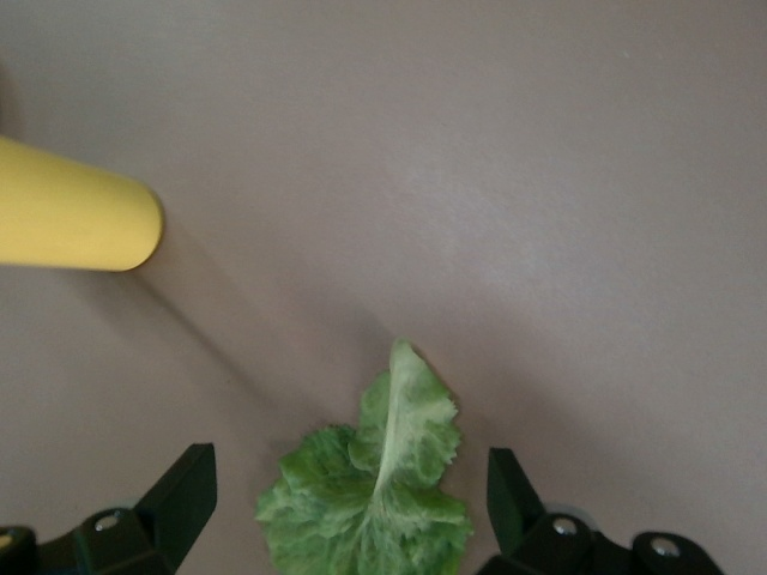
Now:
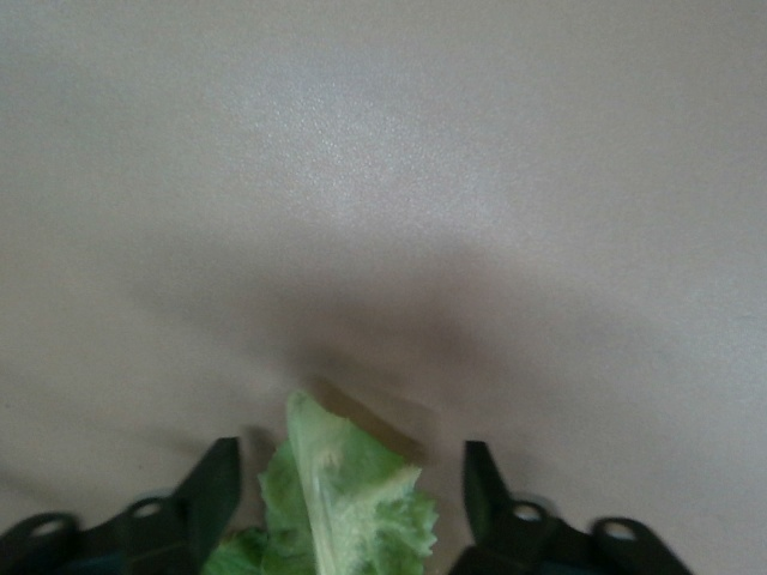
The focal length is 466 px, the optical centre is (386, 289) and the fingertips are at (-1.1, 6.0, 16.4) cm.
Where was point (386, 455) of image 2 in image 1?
[439, 388]
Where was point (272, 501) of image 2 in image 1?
[366, 408]
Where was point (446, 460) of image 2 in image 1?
[471, 414]
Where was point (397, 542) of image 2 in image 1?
[432, 448]
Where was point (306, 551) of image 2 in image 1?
[378, 441]
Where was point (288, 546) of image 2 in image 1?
[367, 437]
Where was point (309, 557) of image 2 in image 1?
[379, 445]
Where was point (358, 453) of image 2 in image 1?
[425, 383]
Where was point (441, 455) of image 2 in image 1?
[469, 411]
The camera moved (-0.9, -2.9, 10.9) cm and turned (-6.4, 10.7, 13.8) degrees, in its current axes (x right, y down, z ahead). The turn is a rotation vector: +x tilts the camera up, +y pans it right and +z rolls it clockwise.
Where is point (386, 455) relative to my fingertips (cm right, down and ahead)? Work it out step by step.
In image 1: (439, 388)
Lens distortion: small
Corrected for the turn = (439, 388) rotated by (6.4, -10.7, -13.8) degrees = (368, 330)
Shift in y = 330 - 455 = -125 px
Pixels from centre = 330 - 289 = 41 px
Depth = (focal length × move down - pixels from centre × move ahead) / shift = (466 × (-2.9) - 41 × 10.9) / (-125) = (-1351.4 - 446.9) / (-125) = -1798.3 / (-125) = 14.4 cm
Right of the camera = (x - centre x) × depth / focal length = (386 - 386) × 14.4 / 466 = 0.0 cm
Down from the camera = (y - centre y) × depth / focal length = (455 - 289) × 14.4 / 466 = 5.1 cm
Offset = (right, down, depth) - fingertips = (0.0, 5.1, 14.4) - (-1.1, 6.0, 16.4) = (1.1, -0.9, -2.0) cm
Between the fingers? maybe
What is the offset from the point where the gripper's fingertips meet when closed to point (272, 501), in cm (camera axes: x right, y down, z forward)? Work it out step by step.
In image 1: (366, 408)
Lens distortion: small
Corrected for the turn = (366, 408) rotated by (6.4, -10.7, -13.8) degrees = (302, 368)
Shift in y = 368 - 501 = -133 px
Pixels from centre = 368 - 289 = 79 px
Depth = (focal length × move down - pixels from centre × move ahead) / shift = (466 × (-2.9) - 79 × 10.9) / (-133) = (-1351.4 - 861.1) / (-133) = -2212.5 / (-133) = 16.6 cm
Right of the camera = (x - centre x) × depth / focal length = (272 - 386) × 16.6 / 466 = -4.1 cm
Down from the camera = (y - centre y) × depth / focal length = (501 - 289) × 16.6 / 466 = 7.6 cm
Offset = (right, down, depth) - fingertips = (-4.1, 7.6, 16.6) - (-1.1, 6.0, 16.4) = (-3.0, 1.6, 0.2) cm
Between the fingers? maybe
